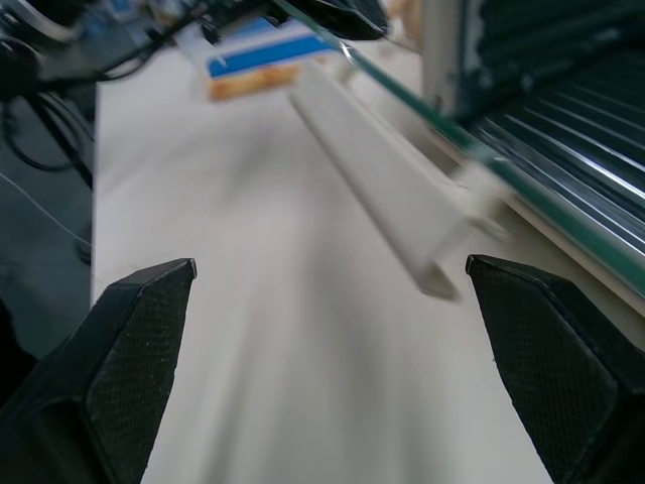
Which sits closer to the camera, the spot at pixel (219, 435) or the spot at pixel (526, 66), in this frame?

spot at pixel (219, 435)

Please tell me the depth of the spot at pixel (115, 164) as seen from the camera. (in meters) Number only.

0.43

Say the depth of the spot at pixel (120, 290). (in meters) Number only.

0.07

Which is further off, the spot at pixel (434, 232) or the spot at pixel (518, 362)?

spot at pixel (434, 232)

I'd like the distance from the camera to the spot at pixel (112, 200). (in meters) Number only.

0.38

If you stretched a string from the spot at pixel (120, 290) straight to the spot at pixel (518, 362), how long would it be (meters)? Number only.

0.08

